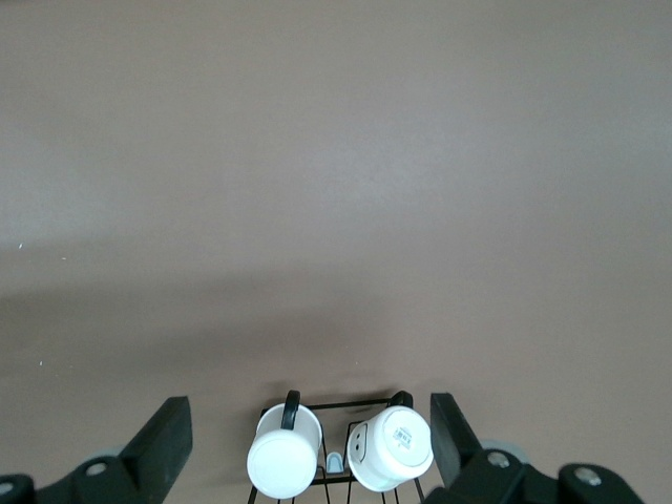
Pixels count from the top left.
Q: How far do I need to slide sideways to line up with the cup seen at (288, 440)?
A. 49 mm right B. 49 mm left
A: B. 49 mm left
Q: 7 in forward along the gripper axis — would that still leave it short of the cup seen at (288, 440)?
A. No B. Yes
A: B. Yes
